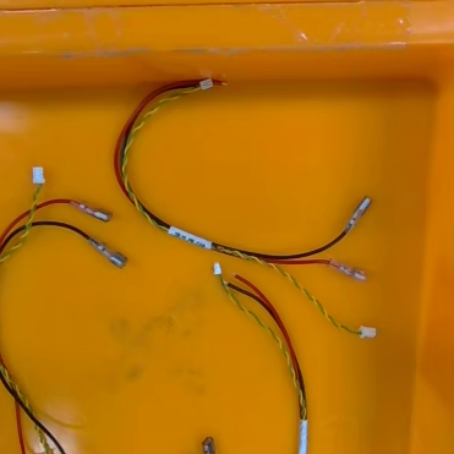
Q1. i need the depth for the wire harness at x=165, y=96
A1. around 23.8 centimeters

